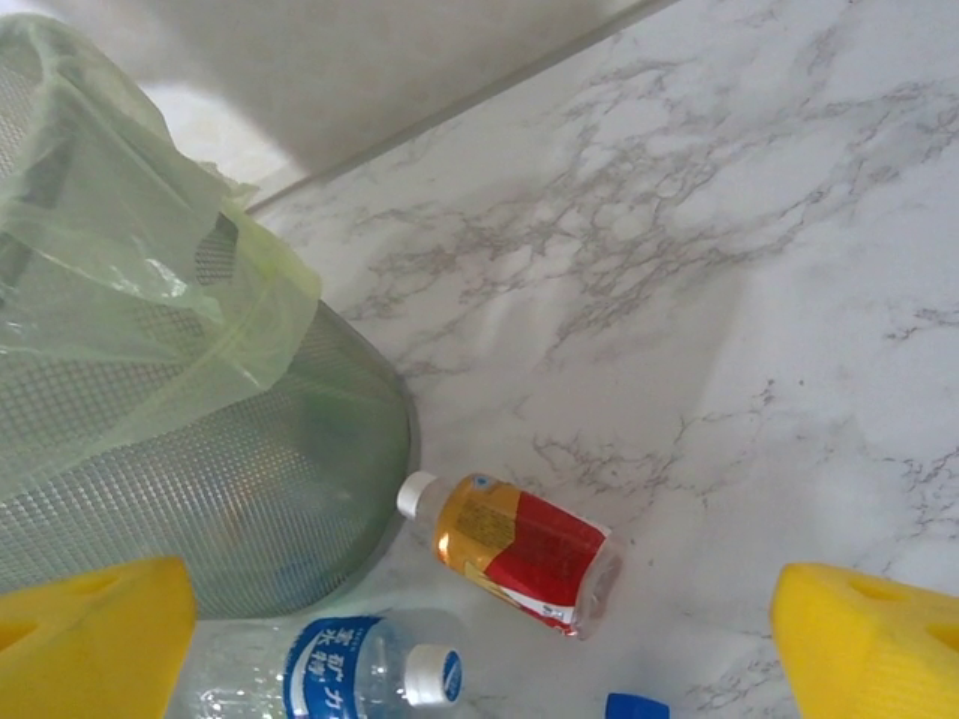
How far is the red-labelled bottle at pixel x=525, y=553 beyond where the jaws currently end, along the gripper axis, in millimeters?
Approximately 161 millimeters.
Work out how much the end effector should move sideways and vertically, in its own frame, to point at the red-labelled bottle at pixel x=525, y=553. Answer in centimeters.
Move the gripper 2.1 centimeters to the right and 13.9 centimeters down.
